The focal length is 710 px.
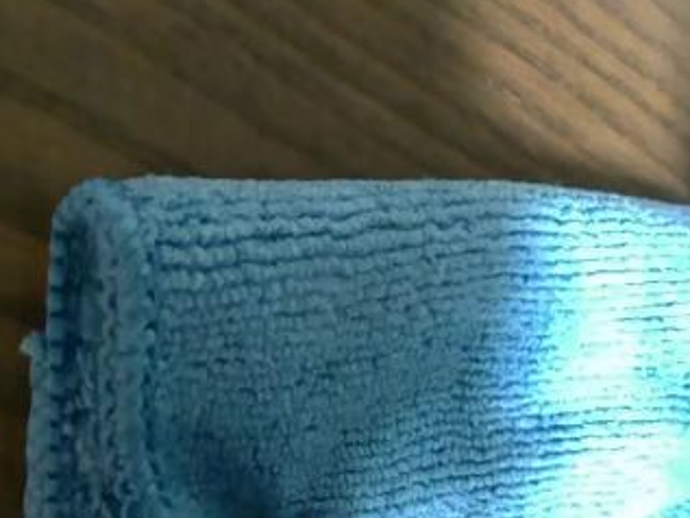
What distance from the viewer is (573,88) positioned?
0.422 feet

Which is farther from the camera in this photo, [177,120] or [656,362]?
[656,362]

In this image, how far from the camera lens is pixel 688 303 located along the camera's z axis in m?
0.127

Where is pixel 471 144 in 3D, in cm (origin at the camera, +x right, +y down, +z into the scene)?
(2.0, -1.8, 11.6)

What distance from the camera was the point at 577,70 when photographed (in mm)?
129

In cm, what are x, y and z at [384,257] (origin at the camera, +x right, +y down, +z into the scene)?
(0.5, 0.0, 9.4)

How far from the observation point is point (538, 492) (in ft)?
0.379

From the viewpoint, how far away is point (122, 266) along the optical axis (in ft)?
0.245

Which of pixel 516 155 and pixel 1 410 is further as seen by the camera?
pixel 516 155

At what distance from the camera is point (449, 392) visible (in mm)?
104

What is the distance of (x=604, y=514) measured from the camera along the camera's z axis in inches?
4.88

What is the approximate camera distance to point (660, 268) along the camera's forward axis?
0.123 meters

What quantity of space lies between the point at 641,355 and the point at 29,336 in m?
0.098

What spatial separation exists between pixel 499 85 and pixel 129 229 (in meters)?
0.069

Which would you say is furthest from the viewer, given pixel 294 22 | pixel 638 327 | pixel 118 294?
pixel 638 327

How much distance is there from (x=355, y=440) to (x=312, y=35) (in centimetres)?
5.5

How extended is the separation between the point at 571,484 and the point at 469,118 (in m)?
0.062

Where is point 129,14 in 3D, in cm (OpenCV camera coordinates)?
(-2.5, -2.9, 8.3)

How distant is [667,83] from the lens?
144mm

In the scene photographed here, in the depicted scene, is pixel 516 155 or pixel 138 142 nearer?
pixel 138 142

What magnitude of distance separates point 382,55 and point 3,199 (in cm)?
5.6

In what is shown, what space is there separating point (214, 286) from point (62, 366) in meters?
0.019

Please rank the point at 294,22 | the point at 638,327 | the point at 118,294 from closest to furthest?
the point at 118,294 < the point at 294,22 < the point at 638,327
